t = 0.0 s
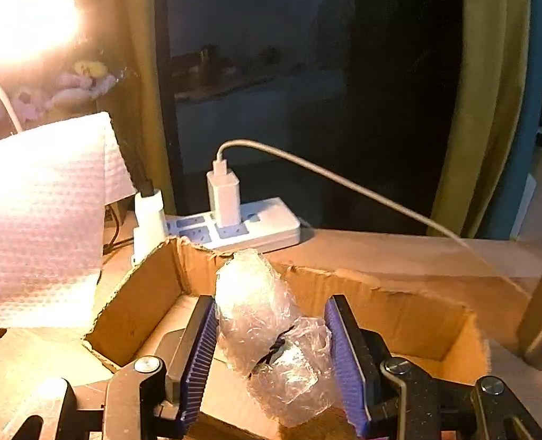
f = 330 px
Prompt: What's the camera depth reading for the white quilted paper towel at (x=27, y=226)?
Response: roughly 11.7 centimeters

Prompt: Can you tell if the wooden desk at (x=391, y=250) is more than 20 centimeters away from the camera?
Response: yes

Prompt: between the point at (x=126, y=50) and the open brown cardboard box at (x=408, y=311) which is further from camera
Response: the point at (x=126, y=50)

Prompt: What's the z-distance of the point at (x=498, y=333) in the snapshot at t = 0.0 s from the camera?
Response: roughly 24.8 centimeters

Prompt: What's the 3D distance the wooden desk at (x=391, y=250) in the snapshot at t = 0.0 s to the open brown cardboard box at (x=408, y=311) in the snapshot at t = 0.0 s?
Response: roughly 15.4 centimeters

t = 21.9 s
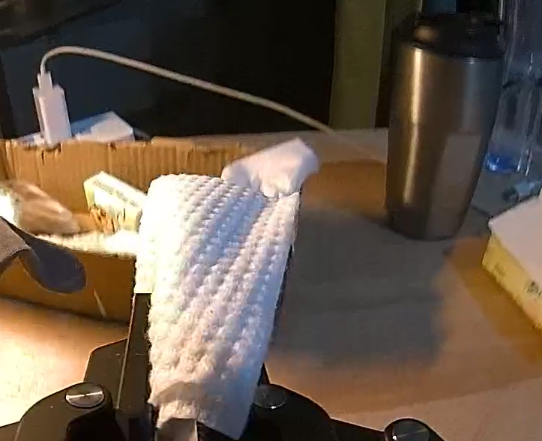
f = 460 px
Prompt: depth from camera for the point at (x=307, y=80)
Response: roughly 98.7 centimeters

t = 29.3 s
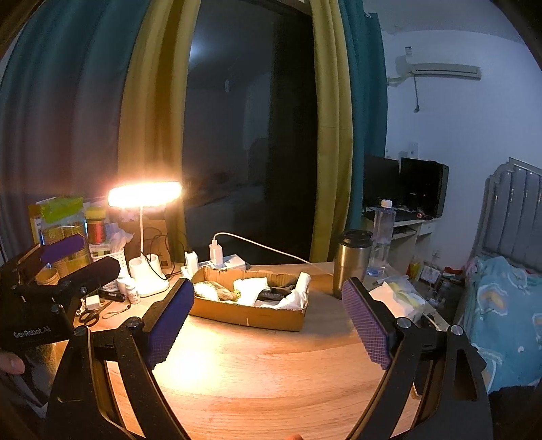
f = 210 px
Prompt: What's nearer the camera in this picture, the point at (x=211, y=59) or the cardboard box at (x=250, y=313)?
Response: the cardboard box at (x=250, y=313)

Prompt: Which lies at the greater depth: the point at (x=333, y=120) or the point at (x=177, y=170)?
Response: the point at (x=333, y=120)

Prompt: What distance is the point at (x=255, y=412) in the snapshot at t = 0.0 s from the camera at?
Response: roughly 21.0 centimeters

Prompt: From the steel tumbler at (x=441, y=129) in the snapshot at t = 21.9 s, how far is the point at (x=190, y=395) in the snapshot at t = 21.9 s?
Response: roughly 28.2 centimeters

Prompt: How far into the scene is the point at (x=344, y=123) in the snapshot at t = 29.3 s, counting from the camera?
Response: roughly 93.3 centimeters

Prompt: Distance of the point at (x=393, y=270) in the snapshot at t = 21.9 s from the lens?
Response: roughly 33.6 centimeters

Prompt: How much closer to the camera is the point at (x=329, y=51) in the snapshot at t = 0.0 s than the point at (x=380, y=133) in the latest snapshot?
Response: 68.1 centimeters

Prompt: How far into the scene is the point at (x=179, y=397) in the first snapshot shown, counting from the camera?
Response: roughly 7.0 centimeters

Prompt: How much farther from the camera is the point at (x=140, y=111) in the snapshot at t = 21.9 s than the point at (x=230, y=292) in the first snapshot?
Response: 75.2 centimeters

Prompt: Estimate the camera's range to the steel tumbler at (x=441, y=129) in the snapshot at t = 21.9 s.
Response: roughly 30.6 centimeters

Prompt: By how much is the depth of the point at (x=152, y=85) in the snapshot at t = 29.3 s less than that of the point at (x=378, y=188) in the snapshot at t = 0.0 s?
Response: 32.5 centimeters

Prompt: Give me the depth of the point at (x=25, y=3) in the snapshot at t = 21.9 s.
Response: roughly 65.8 centimeters

